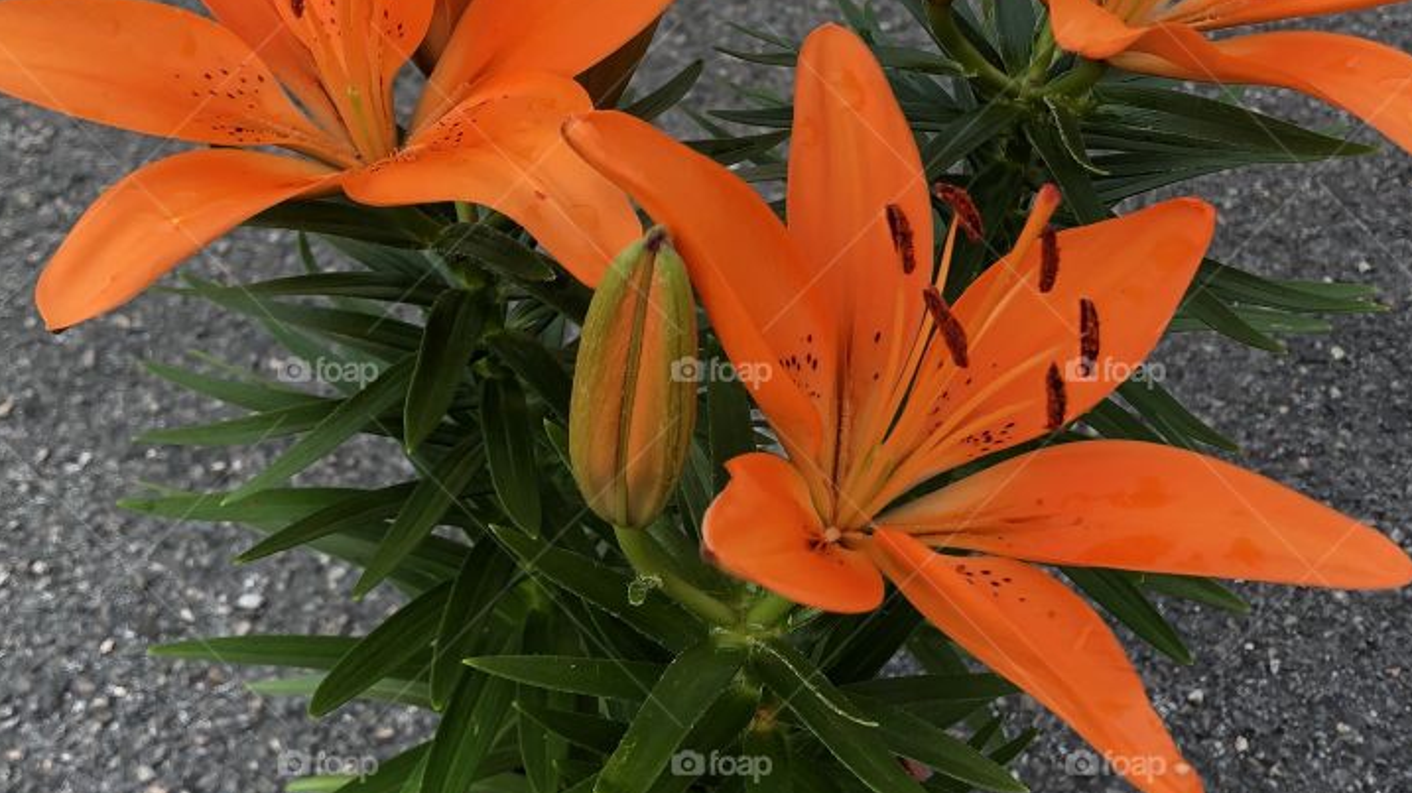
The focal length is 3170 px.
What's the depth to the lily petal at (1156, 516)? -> About 577 millimeters.
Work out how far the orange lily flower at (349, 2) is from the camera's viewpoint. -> About 599 millimeters.
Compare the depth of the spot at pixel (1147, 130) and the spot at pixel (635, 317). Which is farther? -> The spot at pixel (1147, 130).
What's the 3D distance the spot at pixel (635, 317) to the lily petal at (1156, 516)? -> About 104 millimeters.
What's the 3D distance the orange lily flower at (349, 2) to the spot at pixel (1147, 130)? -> About 173 millimeters.
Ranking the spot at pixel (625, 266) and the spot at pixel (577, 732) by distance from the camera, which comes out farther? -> The spot at pixel (577, 732).
